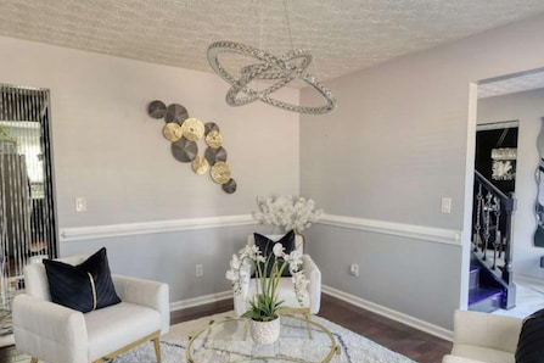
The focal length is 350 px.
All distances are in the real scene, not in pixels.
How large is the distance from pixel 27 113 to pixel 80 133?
0.45 meters

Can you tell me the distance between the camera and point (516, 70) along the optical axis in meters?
2.55

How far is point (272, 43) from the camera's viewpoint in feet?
9.93

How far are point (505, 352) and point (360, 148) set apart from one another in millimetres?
2368

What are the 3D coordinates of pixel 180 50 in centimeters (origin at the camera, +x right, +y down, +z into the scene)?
(-79, -115, 323)

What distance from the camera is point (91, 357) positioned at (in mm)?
2166

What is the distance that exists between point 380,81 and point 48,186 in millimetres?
3281

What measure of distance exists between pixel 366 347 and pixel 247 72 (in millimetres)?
2297

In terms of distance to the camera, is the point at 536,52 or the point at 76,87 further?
the point at 76,87

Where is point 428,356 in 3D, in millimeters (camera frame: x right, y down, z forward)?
(1252, 1390, 2645)

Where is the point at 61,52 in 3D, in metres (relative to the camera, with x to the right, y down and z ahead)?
(-1.79, -1.09, 3.20)

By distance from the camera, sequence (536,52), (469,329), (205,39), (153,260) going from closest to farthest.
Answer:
1. (469,329)
2. (536,52)
3. (205,39)
4. (153,260)

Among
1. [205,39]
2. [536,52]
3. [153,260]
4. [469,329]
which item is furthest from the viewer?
[153,260]

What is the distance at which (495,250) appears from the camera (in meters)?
3.87

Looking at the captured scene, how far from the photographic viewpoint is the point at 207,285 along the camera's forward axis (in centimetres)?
392

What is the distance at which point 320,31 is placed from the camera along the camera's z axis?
276 cm

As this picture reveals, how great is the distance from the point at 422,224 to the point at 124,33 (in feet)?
9.80

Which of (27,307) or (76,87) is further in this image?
(76,87)

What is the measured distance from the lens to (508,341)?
6.17 feet

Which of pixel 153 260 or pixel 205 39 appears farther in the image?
pixel 153 260

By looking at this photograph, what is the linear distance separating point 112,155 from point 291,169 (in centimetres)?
210

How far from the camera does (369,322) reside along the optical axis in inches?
131

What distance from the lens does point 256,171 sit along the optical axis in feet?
14.0
